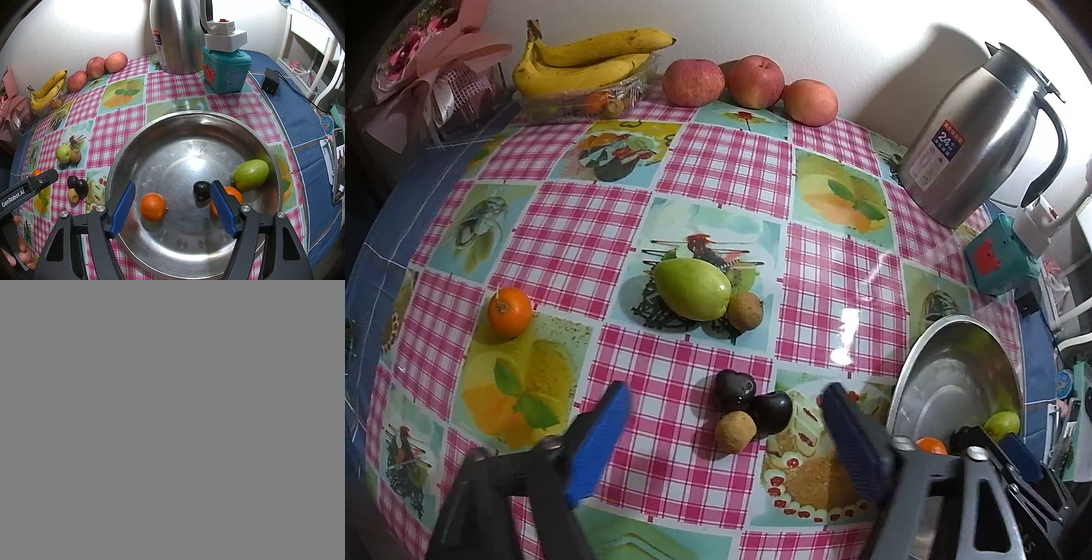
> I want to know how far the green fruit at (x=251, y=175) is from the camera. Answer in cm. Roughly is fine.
14
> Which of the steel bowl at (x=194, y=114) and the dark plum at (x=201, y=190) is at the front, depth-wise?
dark plum
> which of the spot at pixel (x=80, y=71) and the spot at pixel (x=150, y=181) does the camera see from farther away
spot at pixel (x=80, y=71)
